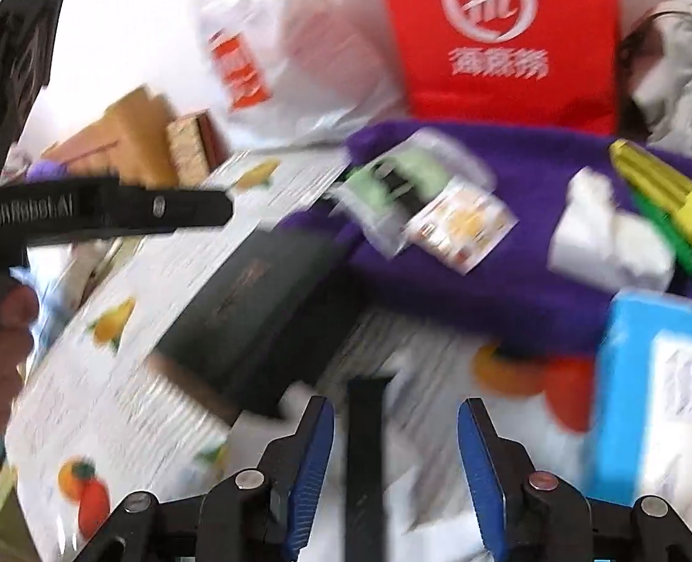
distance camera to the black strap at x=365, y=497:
16cm
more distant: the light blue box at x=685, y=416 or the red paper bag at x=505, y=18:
the red paper bag
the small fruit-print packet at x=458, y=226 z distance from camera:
26cm
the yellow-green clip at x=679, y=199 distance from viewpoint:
16cm
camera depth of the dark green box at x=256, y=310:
20cm
